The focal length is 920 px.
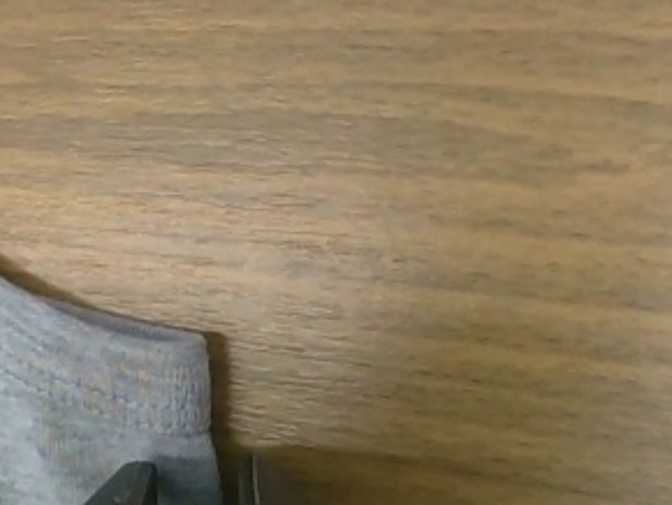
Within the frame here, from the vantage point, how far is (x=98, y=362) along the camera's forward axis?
147 millimetres

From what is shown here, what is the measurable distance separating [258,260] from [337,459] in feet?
0.11

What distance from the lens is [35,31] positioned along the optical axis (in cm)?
15.4

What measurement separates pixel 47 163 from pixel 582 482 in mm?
100

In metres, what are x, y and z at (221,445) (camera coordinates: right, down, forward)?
(-0.019, 0.032, 0.147)

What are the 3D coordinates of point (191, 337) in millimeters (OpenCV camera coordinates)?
(-24, 14, 147)

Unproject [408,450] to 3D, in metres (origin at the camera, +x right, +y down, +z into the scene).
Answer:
(0.011, 0.031, 0.141)

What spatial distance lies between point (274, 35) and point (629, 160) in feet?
0.18

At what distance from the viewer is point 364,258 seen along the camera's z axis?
0.14 m

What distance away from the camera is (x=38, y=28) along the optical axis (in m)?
0.15

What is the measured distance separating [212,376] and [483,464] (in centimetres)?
4.5

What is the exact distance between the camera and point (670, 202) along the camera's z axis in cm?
13.4

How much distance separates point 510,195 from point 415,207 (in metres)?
0.01

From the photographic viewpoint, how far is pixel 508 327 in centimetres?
13.8

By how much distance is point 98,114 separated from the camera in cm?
15.2

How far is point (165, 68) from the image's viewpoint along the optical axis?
14.9cm

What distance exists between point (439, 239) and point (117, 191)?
0.174ft

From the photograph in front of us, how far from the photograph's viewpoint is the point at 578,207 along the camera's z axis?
0.14 m
